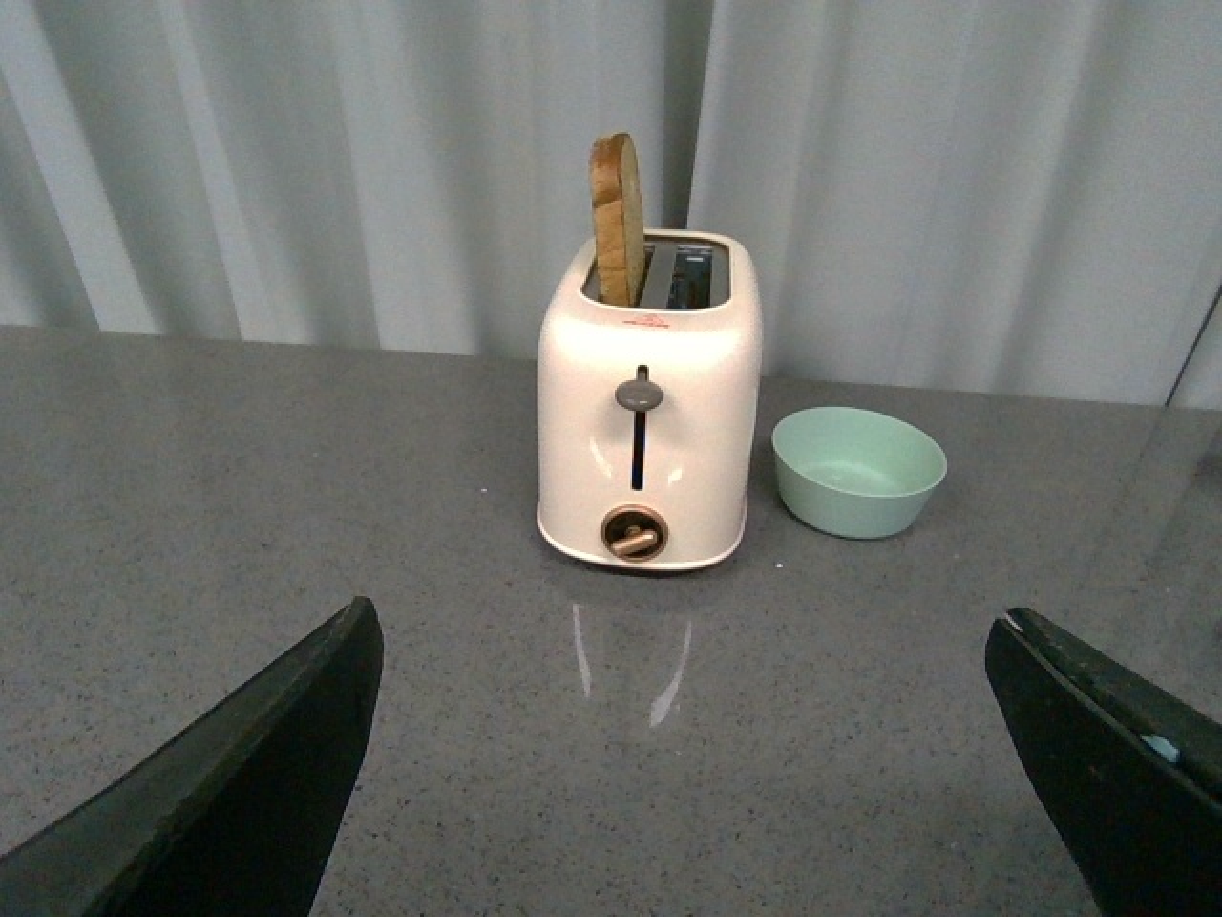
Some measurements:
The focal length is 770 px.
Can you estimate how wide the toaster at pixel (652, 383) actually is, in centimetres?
Roughly 12.0 centimetres.

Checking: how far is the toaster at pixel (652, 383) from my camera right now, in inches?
15.4 inches or so.

